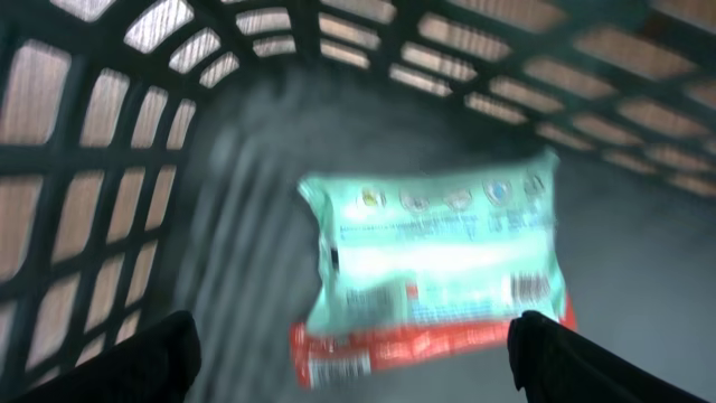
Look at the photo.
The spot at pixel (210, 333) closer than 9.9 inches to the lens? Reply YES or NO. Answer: YES
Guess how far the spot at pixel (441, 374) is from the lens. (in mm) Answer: 205 millimeters
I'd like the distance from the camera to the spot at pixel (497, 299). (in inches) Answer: 6.7 inches
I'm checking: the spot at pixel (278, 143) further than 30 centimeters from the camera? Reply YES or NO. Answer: NO
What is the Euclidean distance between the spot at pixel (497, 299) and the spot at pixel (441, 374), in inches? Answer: 2.6 inches
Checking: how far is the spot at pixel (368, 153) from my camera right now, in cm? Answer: 19.0 centimeters
